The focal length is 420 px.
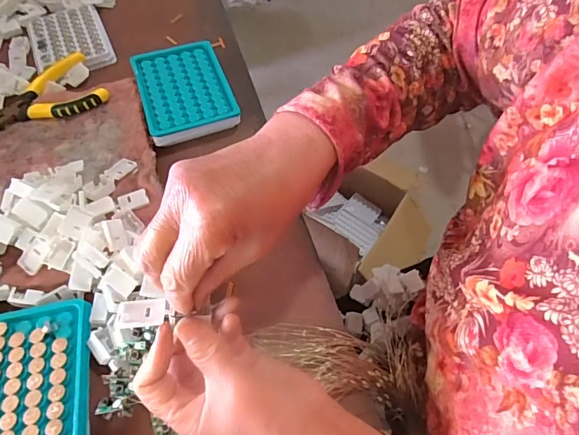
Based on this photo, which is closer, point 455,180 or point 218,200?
point 218,200

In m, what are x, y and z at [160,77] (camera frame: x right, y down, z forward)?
(-0.147, -0.159, 0.479)

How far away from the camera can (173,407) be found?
0.810 ft

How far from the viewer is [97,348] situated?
320 millimetres

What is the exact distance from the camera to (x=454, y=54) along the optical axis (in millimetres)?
317

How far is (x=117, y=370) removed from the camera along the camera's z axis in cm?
30.6

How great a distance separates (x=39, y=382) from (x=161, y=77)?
0.33m

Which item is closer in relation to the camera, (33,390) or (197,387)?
(197,387)

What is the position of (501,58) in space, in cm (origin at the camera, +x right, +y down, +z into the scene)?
(13.9, -10.5, 27.5)

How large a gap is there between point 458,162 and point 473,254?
3.591ft

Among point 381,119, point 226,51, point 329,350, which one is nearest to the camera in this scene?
point 381,119

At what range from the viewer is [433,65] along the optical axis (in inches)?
12.43

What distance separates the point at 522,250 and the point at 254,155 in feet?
0.52

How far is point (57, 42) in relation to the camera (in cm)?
54.2

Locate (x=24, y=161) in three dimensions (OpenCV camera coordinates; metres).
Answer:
(-0.273, -0.058, 0.431)

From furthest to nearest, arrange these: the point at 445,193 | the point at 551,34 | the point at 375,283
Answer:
the point at 445,193, the point at 375,283, the point at 551,34

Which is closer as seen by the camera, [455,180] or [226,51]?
[226,51]

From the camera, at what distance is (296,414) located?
9.60 inches

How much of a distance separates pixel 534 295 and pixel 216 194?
0.17m

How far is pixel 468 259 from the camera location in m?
0.28

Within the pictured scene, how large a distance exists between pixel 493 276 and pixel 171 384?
202 millimetres

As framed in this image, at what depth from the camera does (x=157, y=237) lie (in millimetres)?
218

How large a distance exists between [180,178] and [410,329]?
31.8 centimetres
